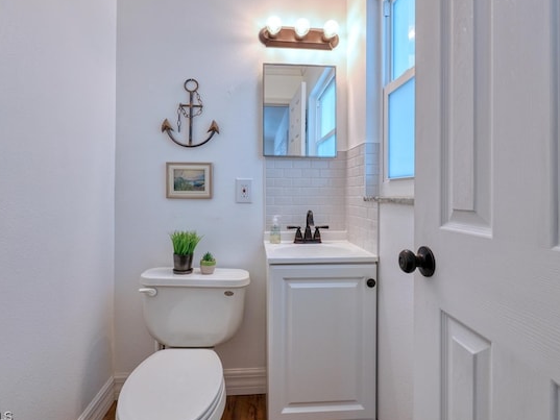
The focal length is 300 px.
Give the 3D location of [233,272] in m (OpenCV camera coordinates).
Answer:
(-0.24, 0.32, 1.52)

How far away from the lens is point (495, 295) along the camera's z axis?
1.48ft

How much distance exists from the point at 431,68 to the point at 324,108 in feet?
3.79

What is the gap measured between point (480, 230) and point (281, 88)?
1.41m

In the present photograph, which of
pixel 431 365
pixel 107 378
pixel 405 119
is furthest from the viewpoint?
pixel 107 378

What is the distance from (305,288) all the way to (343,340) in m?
0.28

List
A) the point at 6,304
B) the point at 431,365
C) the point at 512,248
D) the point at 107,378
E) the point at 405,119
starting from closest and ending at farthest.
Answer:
the point at 512,248 → the point at 431,365 → the point at 6,304 → the point at 405,119 → the point at 107,378

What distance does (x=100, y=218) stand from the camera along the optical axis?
1.44m

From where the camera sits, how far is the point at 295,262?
1244mm

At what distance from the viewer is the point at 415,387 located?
2.24ft

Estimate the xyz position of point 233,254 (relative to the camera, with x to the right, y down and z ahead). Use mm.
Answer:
(-262, 249, 1642)

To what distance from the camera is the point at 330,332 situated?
1.27m

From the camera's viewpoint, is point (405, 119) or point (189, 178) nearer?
point (405, 119)

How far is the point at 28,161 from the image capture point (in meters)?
0.94

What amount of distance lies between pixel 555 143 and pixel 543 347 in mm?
251

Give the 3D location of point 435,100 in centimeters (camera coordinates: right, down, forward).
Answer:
(31, -22, 59)

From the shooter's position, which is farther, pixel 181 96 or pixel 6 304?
pixel 181 96

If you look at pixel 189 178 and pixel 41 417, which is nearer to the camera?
pixel 41 417

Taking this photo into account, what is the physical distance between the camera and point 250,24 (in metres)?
1.64

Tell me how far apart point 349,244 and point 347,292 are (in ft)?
1.29

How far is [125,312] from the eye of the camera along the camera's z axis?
1.60 meters

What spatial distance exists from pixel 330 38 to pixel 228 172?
920 millimetres

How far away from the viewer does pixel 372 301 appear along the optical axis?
129 cm
